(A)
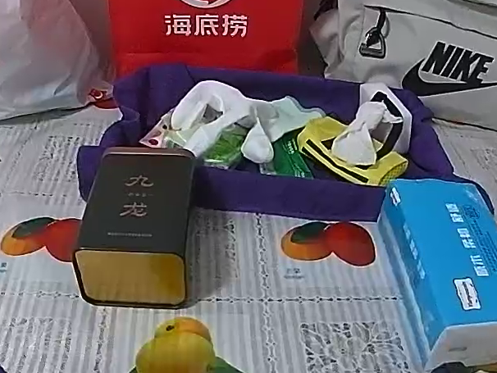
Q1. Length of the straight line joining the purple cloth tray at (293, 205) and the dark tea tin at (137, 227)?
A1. 16.0cm

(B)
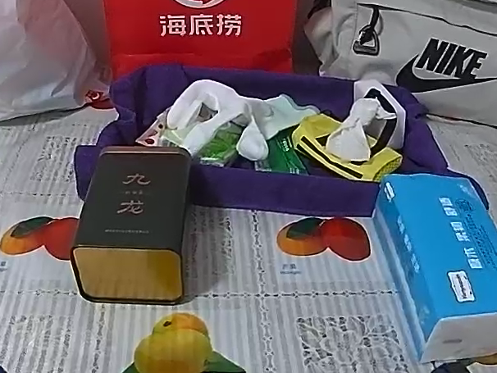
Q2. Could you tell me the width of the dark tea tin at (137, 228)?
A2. 7.8cm

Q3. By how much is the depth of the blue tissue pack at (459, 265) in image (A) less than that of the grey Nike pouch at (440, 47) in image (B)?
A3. 21.9cm

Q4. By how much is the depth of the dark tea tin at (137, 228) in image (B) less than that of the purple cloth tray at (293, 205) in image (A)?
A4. 9.6cm

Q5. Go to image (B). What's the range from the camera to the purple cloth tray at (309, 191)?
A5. 44.7cm

